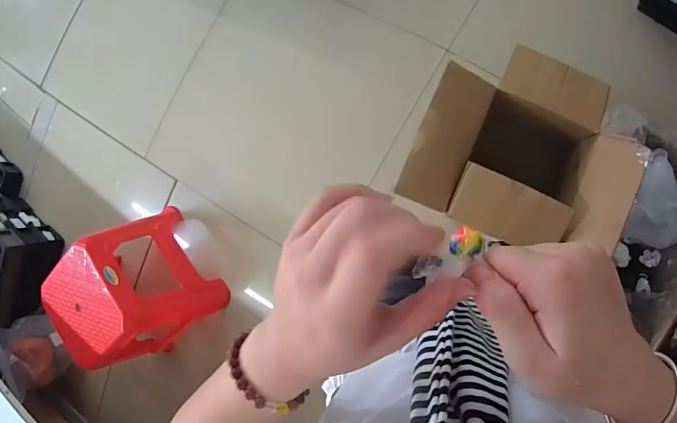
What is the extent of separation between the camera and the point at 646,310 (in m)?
1.017

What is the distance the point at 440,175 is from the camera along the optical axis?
3.186 feet

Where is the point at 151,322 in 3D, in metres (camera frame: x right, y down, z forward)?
(-0.532, 0.299, 1.164)

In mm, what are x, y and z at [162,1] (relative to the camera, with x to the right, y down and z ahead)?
(-692, -809, 1518)

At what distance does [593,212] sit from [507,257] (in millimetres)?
825

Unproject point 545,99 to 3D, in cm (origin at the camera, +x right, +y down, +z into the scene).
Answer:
(46.4, -26.4, 93.2)

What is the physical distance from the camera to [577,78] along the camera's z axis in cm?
91.9

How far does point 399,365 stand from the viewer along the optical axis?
324mm

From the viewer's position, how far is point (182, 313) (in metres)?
1.243

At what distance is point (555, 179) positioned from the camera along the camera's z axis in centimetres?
106.4

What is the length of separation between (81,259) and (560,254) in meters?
1.192

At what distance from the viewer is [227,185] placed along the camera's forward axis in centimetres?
151.4

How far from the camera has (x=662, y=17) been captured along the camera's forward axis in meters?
1.156

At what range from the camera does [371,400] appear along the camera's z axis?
0.304 m
